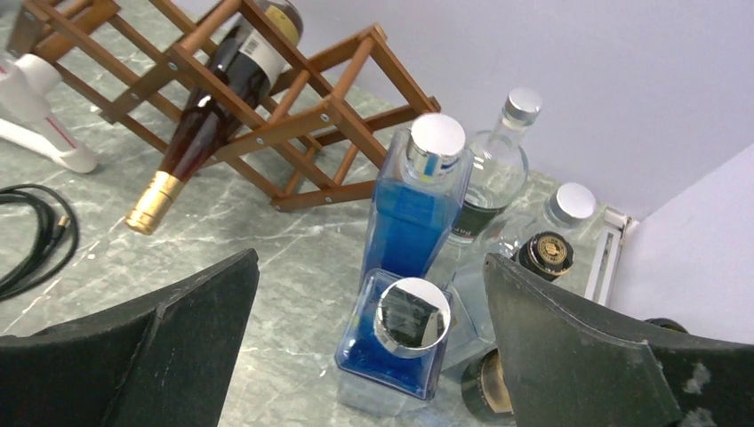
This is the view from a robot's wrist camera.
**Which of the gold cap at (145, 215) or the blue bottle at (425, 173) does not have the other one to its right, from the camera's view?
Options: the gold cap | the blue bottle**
the blue bottle

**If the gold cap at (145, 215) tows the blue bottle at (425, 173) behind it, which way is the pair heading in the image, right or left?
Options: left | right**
left

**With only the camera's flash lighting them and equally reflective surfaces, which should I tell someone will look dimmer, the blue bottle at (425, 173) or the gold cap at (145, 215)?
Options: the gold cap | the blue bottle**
the gold cap

